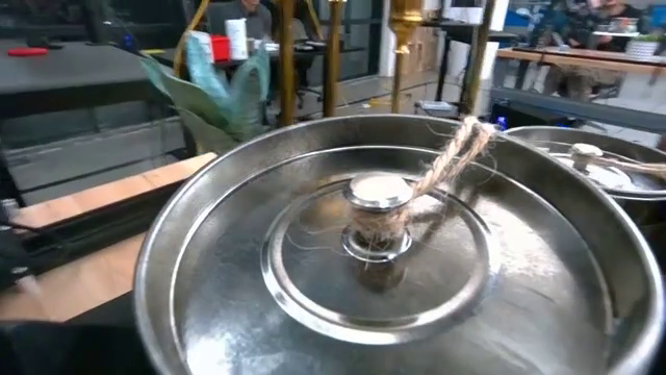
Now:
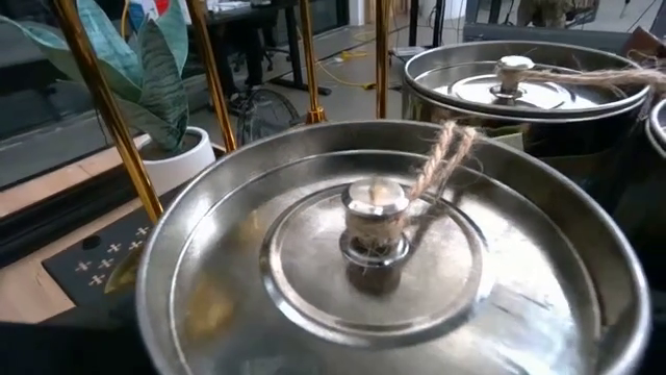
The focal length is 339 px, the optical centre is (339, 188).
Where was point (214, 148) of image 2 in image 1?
hidden
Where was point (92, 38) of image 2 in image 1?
[192, 72]
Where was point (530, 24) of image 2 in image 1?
[555, 93]
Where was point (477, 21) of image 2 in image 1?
[503, 85]
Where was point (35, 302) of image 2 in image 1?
[108, 289]
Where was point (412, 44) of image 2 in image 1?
[438, 99]
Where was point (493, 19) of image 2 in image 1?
[519, 84]
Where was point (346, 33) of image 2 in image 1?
[375, 82]
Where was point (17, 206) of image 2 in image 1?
[92, 205]
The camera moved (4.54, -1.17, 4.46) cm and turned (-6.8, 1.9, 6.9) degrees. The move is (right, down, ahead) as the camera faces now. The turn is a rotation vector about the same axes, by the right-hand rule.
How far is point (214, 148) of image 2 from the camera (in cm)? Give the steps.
Match in image 1: hidden, so can't triangulate
Depth by eye: about 50.8 cm
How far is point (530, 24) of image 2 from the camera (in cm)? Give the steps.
Match in image 1: (555, 93)
Lens distortion: small
With the camera's turn undone = (555, 93) rotated by (6.8, -1.9, -6.9) degrees = (533, 25)
Shift in x = 533 - 530 = 3 px, too small to triangulate
Depth by eye: about 219.1 cm
